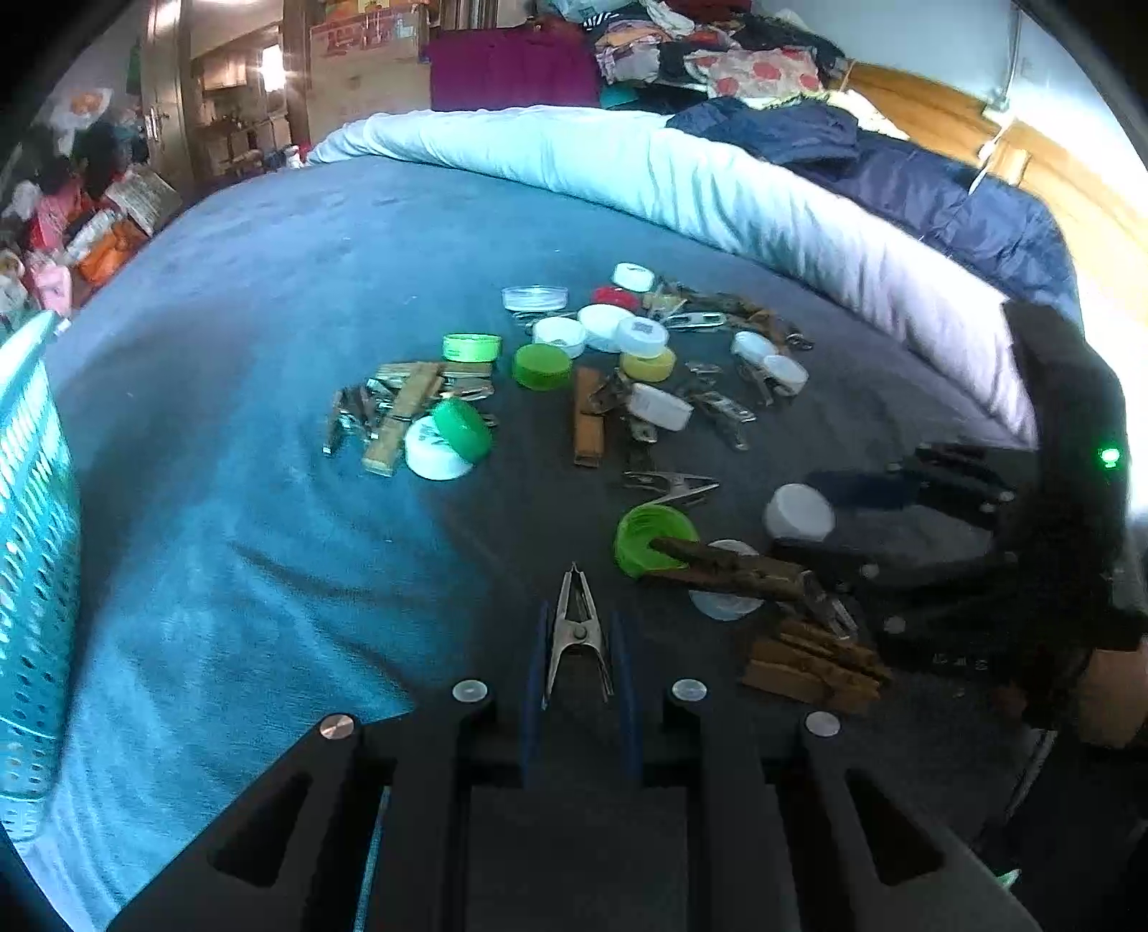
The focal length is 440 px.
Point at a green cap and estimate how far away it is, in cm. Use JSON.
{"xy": [456, 419], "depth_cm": 16.9}
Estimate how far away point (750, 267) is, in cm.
38.1
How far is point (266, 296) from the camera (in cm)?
27.8
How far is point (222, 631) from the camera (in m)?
0.12
